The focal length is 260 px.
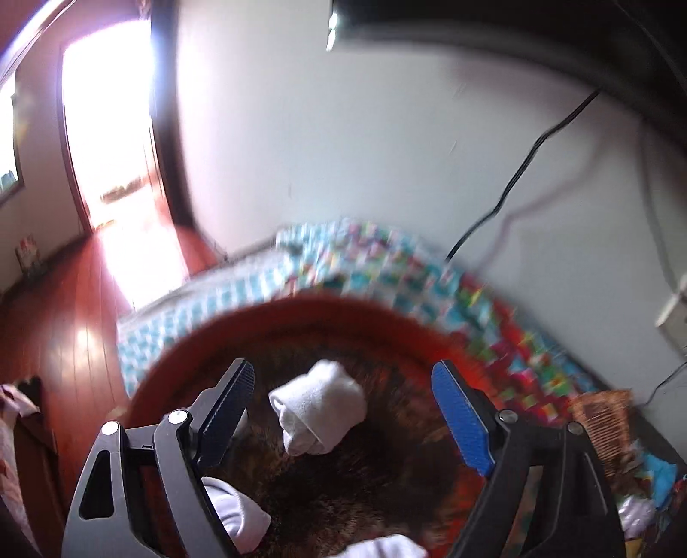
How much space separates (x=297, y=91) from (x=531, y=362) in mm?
590

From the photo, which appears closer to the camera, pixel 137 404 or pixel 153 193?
pixel 137 404

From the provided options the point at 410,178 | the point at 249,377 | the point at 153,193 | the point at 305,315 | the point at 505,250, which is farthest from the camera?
the point at 153,193

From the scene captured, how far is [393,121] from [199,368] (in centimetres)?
39.6

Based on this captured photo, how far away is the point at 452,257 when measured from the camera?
35.8 cm

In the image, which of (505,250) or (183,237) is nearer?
(505,250)

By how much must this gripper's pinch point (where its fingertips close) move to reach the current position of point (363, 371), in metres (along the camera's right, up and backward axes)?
(0.019, -0.039, -0.114)

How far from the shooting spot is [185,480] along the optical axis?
0.04 m

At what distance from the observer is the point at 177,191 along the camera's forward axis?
1.59 metres

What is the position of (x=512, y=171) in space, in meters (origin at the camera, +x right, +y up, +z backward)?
(0.198, 0.140, -0.239)

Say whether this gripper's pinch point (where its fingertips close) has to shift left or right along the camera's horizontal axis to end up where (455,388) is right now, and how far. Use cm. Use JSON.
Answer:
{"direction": "right", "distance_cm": 4.0}

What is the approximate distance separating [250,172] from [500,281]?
69.1 centimetres

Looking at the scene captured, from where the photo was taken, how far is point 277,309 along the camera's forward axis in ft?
0.86

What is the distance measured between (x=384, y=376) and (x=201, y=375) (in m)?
0.18

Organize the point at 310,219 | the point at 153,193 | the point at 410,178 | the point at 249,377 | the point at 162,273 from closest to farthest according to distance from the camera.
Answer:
the point at 249,377 < the point at 410,178 < the point at 310,219 < the point at 162,273 < the point at 153,193

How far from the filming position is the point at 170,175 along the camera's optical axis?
148.0 centimetres

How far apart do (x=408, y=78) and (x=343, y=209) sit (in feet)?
0.88

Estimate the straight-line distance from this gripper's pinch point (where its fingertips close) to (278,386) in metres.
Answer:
0.12

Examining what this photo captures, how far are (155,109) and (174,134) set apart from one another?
0.26 meters

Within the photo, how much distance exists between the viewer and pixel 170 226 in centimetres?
166.8

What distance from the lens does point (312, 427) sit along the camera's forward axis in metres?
0.16

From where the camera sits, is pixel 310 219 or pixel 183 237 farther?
pixel 183 237

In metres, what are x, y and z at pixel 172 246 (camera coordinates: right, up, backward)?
(-1.128, 0.300, -1.476)

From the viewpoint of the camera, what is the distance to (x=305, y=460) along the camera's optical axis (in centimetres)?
17.7

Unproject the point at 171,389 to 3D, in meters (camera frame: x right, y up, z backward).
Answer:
(-0.164, -0.094, -0.202)

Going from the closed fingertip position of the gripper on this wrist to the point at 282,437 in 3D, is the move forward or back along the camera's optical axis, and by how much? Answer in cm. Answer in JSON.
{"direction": "forward", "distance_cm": 6.1}

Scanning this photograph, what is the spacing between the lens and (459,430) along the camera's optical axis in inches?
3.05
